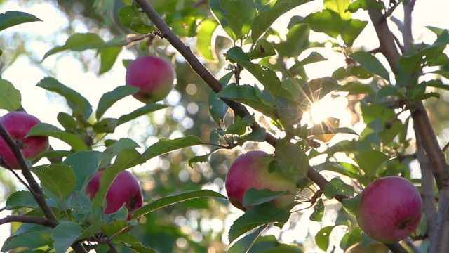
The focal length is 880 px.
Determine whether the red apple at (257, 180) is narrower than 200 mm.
Yes

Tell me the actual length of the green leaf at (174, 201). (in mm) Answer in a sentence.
It's 83 mm long.

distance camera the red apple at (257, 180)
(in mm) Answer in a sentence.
The camera is 845 mm from the red apple at (257, 180).

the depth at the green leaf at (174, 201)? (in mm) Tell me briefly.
Somewhere near 807 mm.

